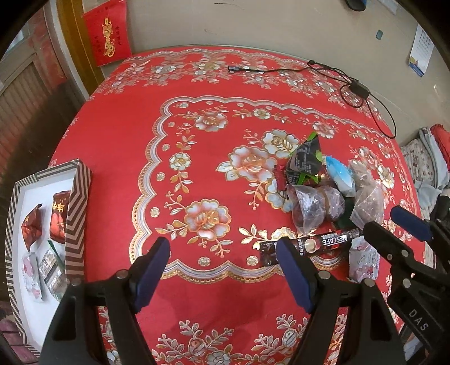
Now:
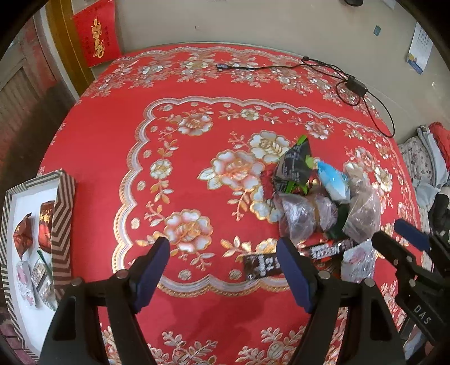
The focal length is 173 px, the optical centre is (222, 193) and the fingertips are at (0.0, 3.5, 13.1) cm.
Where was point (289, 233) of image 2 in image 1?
[302, 220]
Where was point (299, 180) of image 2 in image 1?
[311, 171]
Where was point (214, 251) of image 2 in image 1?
[232, 238]
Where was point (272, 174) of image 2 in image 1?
[285, 167]
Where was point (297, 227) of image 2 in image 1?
[309, 215]
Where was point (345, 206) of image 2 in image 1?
[350, 199]
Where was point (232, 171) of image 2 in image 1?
[248, 165]
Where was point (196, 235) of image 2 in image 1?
[215, 223]
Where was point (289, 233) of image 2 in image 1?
[302, 221]
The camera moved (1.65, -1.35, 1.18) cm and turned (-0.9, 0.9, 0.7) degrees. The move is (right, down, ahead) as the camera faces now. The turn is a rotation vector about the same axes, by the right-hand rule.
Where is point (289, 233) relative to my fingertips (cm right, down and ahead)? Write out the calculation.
Match in image 1: (302, 220)
Lens distortion: small
Without the rotation = (302, 220) rotated by (0.9, -0.9, -0.7) degrees = (299, 216)
Shift in y = 216 - 233 = -17 px
Pixels from centre = 216 - 193 = 23 px
Depth = (focal length * move down - pixels from centre * move ahead) / shift = (173 * (-1.35) - 23 * 1.18) / (-17) = (-233.55 - 27.14) / (-17) = -260.69 / (-17) = 15.3 cm
Right of the camera ~ 6.4 cm
Down from the camera ~ 3.8 cm
From the fingertips = (right, down, depth) - fingertips = (6.4, 3.8, 15.3) - (0.0, 3.5, 13.1) = (6.4, 0.3, 2.2) cm
Would closing now pinch that exact spot? no
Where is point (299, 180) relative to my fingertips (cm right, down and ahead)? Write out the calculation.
Match in image 1: (311, 171)
Lens distortion: too large to triangulate
Depth by eye ~ 14.3 cm
Right of the camera ~ 6.9 cm
Down from the camera ~ -1.2 cm
From the fingertips = (right, down, depth) - fingertips = (6.9, -1.2, 14.3) - (0.0, 3.5, 13.1) = (6.9, -4.7, 1.2) cm
Would closing now pinch that exact spot? no
